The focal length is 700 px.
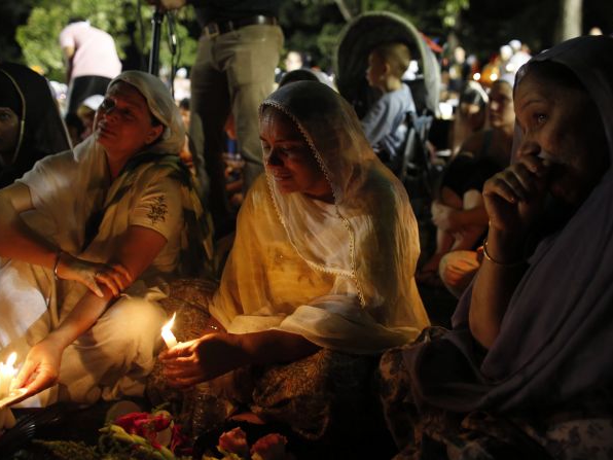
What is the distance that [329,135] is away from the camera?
112 inches

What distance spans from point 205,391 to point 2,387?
0.80m

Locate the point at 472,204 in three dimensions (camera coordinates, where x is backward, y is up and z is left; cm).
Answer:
(-485, 18, -115)

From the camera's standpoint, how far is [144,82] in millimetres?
3548

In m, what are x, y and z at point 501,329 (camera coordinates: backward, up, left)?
(-2.00, -0.29, -0.56)

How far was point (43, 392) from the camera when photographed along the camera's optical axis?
322cm

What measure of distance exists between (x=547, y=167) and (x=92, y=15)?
61.0 ft

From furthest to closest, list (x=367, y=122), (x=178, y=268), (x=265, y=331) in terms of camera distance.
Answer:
(x=367, y=122) → (x=178, y=268) → (x=265, y=331)

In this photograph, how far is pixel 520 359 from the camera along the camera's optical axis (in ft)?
6.34

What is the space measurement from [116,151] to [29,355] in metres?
1.14

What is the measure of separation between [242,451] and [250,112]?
115 inches

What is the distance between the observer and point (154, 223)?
337cm

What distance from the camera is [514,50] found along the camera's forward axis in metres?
17.7

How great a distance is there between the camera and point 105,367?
11.0 feet

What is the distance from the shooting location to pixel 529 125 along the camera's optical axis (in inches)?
76.7

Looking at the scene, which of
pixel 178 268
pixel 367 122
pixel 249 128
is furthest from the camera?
pixel 367 122

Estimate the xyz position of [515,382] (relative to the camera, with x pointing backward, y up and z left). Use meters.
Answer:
(-1.90, -0.41, -0.57)

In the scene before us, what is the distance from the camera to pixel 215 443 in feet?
9.50

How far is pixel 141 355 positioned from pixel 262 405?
0.76 m

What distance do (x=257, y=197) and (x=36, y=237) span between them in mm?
1068

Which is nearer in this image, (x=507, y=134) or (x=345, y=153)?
(x=345, y=153)

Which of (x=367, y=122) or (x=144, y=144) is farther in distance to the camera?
(x=367, y=122)
